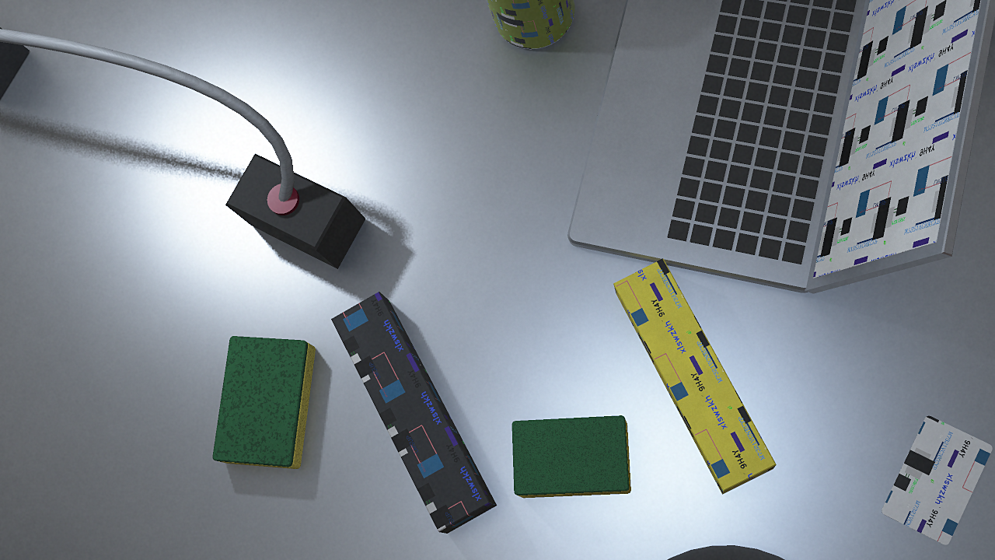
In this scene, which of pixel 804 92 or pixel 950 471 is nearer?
pixel 950 471

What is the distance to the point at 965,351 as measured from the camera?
92.6 cm

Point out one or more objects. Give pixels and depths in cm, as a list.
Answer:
- laptop (785,137): 98.0 cm

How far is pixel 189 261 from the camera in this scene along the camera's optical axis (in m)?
1.054

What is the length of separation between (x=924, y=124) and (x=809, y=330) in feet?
0.645

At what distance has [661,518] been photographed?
933 millimetres

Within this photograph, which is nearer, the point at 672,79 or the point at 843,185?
the point at 843,185

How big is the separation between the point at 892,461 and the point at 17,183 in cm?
81.9

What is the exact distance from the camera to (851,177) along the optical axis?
925 millimetres

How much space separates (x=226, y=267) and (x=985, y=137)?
25.98 inches

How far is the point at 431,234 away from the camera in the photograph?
3.357 feet

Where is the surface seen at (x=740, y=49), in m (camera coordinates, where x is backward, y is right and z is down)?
(-1.005, 0.209, -0.198)

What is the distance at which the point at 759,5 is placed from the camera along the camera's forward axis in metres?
1.012

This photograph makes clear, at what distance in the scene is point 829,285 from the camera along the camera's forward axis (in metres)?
0.913

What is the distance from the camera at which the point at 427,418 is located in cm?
94.7

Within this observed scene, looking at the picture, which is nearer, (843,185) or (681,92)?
(843,185)

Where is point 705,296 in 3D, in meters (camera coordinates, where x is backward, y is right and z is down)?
(-0.971, 0.173, 0.014)

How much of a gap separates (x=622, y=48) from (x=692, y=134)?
0.334ft
